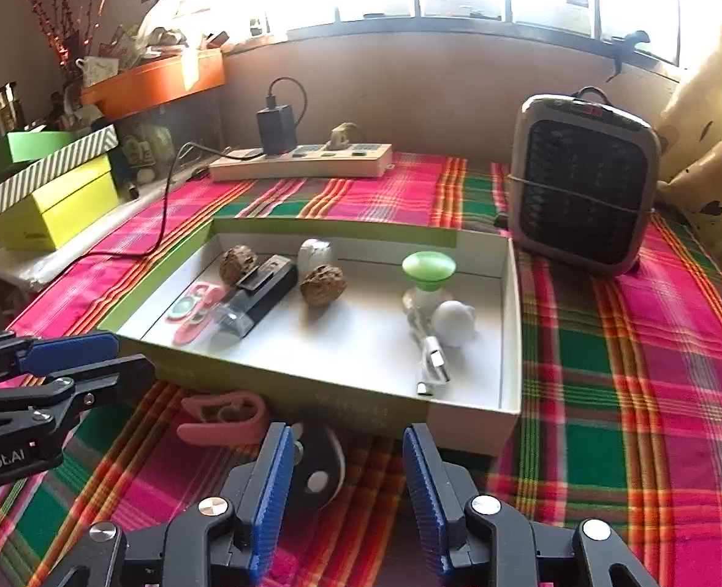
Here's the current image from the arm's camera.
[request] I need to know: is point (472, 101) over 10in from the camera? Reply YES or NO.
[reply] YES
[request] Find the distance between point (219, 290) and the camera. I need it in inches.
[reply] 9.8in
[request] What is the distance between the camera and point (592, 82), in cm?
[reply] 41.3cm
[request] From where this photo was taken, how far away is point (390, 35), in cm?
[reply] 50.0cm
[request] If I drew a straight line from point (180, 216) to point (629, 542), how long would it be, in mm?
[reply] 501mm
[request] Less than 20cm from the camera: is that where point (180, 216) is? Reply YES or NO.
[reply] NO
